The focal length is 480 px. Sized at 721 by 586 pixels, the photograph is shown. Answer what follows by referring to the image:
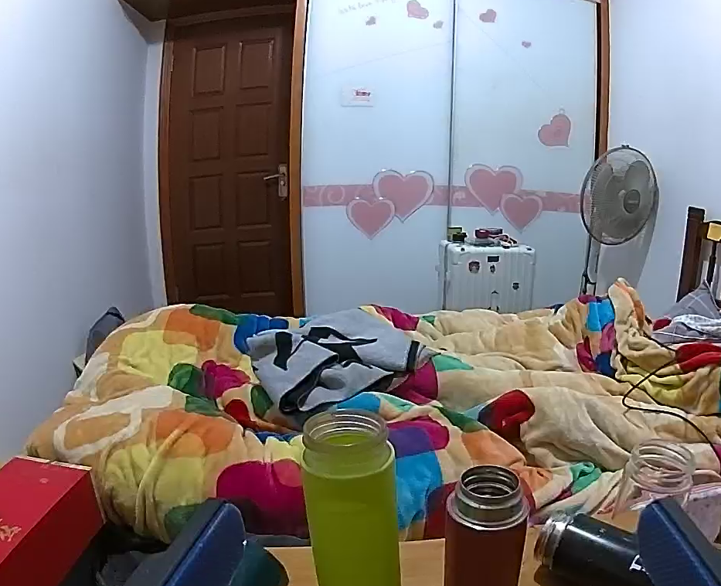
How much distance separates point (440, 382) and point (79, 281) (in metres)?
1.817

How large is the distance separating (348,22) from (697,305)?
1981 mm

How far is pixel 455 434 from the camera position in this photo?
67.7cm

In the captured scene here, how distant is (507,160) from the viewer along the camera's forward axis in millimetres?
2219

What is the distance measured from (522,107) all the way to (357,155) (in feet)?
2.794

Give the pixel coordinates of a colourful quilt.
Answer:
(442, 410)

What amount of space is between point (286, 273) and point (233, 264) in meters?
0.336

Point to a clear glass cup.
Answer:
(662, 475)

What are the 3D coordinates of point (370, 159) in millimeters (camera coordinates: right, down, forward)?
(33, -640, 2224)

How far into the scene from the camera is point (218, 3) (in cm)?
240.1

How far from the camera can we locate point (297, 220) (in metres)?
2.238

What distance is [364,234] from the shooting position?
2.295 meters

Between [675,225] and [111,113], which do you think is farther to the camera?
[111,113]

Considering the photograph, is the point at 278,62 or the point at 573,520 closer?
the point at 573,520

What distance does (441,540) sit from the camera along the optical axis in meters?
0.417

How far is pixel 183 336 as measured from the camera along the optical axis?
1.093 m

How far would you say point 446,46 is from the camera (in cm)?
209.8

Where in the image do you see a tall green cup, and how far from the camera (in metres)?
(353, 529), 0.272 metres

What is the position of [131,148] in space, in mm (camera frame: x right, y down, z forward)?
(-1360, -877, 2486)

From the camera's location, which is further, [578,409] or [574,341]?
[574,341]

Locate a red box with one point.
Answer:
(5,537)

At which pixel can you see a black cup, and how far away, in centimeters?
(589,560), 30.5 centimeters

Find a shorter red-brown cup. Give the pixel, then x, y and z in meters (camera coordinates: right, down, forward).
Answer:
(484,546), at (0.083, 0.175, 0.287)
